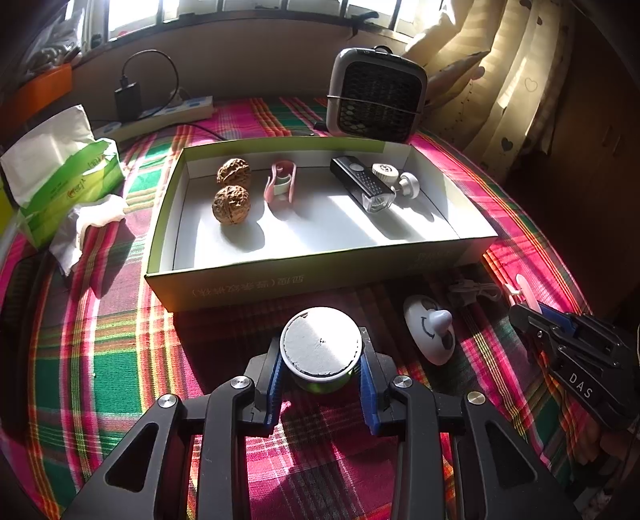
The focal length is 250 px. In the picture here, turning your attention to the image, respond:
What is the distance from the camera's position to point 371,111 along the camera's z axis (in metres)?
0.24

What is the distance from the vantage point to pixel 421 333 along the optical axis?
119mm

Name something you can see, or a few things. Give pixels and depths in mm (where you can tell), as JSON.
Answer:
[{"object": "white round toy", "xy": [430, 334], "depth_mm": 118}, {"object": "black bike light", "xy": [362, 183], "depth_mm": 190}, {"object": "tissue pack", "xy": [63, 171]}, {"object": "grey lid", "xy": [321, 347], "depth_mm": 98}, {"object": "white knob", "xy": [395, 178], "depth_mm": 217}, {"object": "pink clip", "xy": [281, 184], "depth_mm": 187}]

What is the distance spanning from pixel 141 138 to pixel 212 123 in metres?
0.12

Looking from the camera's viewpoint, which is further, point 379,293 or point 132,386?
point 379,293

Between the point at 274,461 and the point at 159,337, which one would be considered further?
the point at 159,337

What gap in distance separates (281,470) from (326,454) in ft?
0.08

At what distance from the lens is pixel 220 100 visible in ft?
1.28

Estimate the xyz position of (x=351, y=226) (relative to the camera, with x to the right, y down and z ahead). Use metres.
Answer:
(0.025, -0.036, 0.187)

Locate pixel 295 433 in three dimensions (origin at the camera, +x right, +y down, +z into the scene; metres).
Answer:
(-0.011, 0.077, 0.100)

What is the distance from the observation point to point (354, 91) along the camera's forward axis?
0.23 metres

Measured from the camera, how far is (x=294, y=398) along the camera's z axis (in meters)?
0.11

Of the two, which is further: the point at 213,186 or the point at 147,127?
the point at 147,127

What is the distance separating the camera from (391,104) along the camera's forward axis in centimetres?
23.5

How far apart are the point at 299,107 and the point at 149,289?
404mm

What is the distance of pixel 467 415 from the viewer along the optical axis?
0.06 meters

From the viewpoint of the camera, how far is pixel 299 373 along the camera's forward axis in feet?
0.30

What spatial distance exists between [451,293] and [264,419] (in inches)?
5.81
